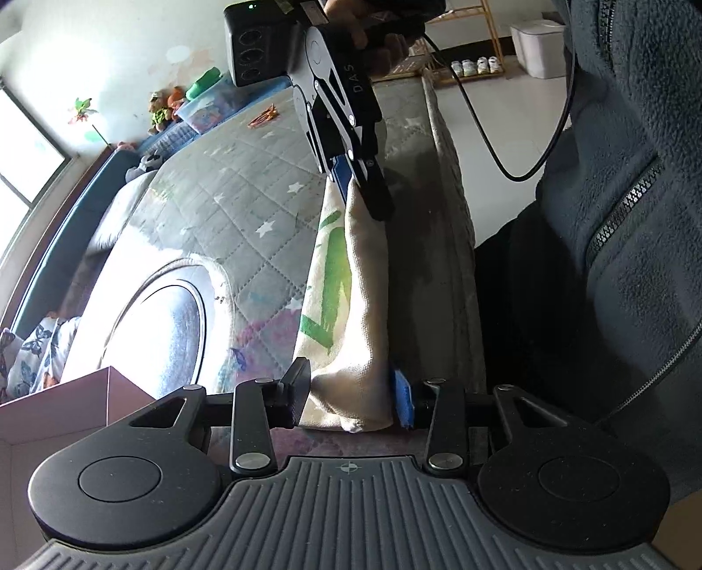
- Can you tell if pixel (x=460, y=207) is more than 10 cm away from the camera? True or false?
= true
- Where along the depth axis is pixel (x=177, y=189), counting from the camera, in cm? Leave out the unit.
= 56.9
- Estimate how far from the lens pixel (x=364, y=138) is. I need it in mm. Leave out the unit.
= 191
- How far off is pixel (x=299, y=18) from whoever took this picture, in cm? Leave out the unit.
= 17.4
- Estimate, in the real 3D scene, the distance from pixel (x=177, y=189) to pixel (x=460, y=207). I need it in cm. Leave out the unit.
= 55.5
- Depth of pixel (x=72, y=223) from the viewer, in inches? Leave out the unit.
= 61.1
